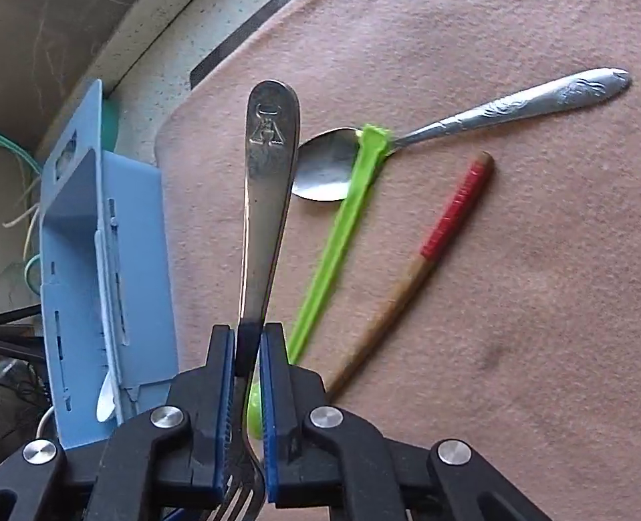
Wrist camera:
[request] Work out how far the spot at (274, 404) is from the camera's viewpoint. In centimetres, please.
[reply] Roughly 8.9 cm
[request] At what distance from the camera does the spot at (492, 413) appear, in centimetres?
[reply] Roughly 14.5 cm
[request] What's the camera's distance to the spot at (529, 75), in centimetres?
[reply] Roughly 13.6 cm
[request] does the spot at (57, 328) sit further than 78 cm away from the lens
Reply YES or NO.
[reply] NO
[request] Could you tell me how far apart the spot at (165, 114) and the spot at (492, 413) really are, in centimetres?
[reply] Roughly 37.6 cm
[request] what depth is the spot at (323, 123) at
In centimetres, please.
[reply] Roughly 20.0 cm
